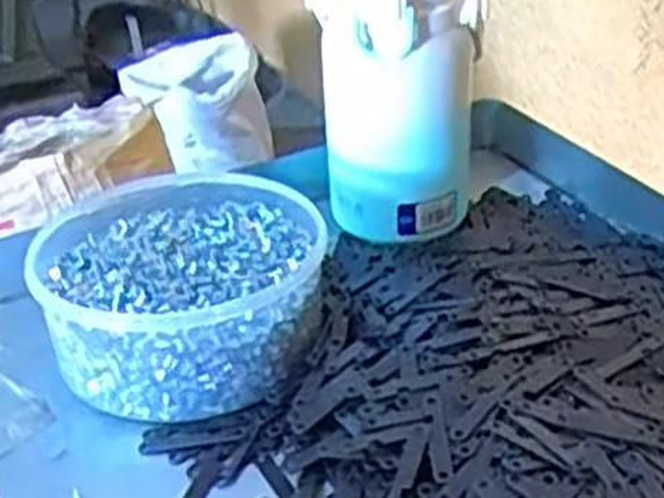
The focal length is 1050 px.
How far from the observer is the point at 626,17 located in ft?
5.67

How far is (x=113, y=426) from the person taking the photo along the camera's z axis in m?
0.53

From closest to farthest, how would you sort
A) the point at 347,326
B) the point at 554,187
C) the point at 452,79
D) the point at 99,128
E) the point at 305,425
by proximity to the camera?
the point at 305,425
the point at 347,326
the point at 452,79
the point at 554,187
the point at 99,128

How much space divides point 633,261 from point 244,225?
0.756ft

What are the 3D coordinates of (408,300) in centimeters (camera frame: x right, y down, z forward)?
(4.3, 2.9, 58.8)

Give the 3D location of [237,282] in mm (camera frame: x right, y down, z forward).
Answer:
(-49, 17, 552)

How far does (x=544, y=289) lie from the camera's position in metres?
0.58

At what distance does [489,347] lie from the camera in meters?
0.53

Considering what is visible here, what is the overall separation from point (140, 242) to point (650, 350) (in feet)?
0.91

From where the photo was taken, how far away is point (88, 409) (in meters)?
0.54

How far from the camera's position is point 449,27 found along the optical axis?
0.60 m

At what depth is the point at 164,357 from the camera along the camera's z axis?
51.2 centimetres

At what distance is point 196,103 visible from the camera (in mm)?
2287

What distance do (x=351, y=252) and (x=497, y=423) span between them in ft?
0.69

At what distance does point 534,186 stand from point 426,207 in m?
0.11

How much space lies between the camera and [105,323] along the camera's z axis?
505 millimetres

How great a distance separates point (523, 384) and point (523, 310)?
7.3 cm

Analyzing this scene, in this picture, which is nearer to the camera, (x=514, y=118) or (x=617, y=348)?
(x=617, y=348)

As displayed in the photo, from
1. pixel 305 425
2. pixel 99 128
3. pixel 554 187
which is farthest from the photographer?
pixel 99 128

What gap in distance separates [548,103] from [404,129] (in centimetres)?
130.5

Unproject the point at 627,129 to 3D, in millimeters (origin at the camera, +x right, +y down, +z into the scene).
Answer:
(504, -204, 1743)

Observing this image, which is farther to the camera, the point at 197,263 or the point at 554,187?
the point at 554,187

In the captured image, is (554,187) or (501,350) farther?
(554,187)
